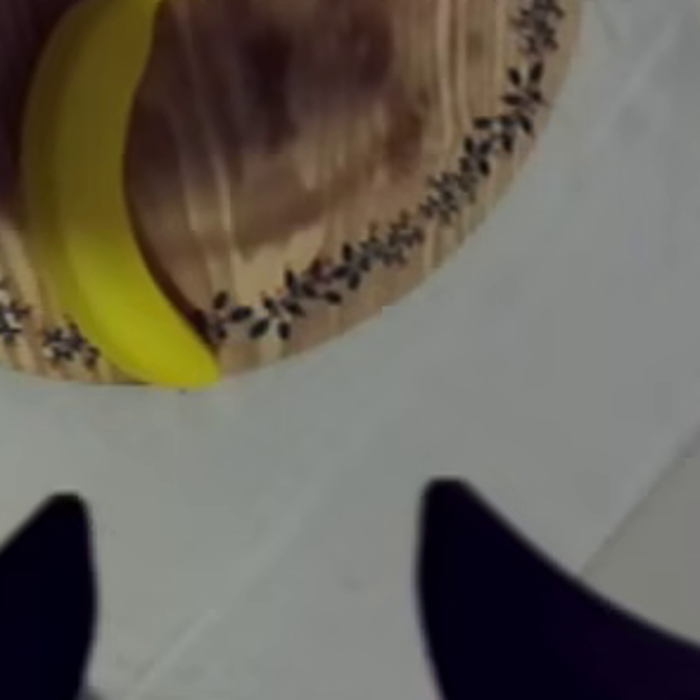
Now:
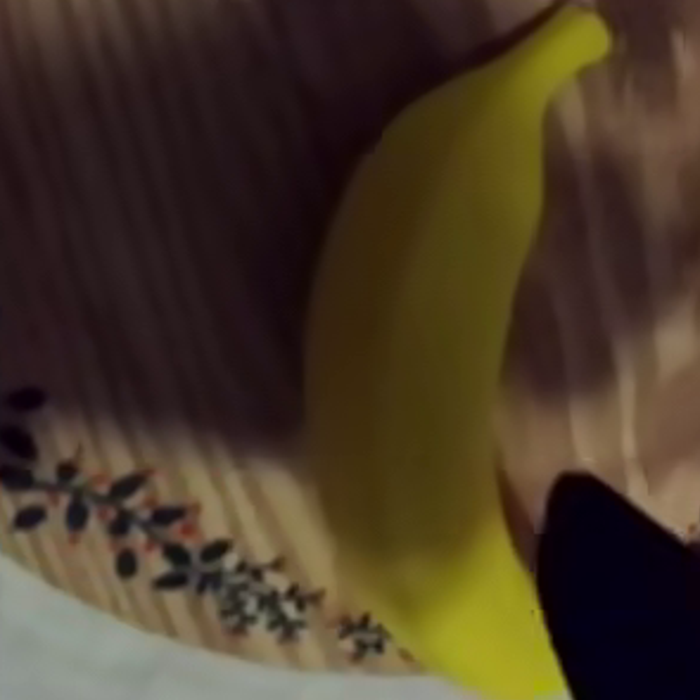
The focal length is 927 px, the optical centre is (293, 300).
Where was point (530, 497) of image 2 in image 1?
[162, 255]
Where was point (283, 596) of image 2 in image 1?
[6, 309]
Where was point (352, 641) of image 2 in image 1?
[51, 349]
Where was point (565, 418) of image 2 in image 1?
[184, 204]
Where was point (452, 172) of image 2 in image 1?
[101, 28]
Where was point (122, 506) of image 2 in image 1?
out of view
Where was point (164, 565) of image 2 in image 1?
out of view
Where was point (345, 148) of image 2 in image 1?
[51, 24]
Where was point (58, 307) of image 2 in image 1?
out of view
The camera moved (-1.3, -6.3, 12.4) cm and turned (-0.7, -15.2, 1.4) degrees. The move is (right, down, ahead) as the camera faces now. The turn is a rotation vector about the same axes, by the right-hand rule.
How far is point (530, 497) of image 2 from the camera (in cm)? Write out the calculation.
Match in image 1: (162, 255)
Lens distortion: too large to triangulate
Depth: about 19.4 cm
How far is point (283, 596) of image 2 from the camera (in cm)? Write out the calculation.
Match in image 1: (6, 309)
Lens distortion: too large to triangulate
Depth: about 19.1 cm
